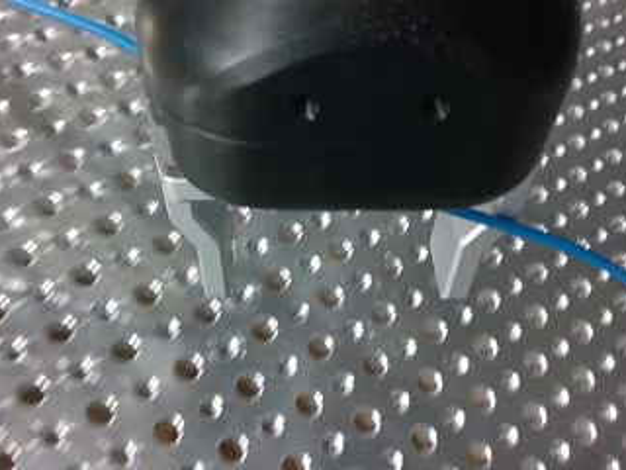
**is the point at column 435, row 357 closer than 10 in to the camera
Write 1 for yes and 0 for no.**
1

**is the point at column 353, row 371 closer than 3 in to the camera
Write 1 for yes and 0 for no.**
0

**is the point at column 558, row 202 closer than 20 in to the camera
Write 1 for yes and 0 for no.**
1

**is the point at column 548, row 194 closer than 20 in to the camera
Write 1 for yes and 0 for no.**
1

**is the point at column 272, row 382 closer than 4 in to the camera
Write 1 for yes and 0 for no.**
0

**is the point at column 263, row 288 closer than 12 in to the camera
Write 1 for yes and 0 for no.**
1

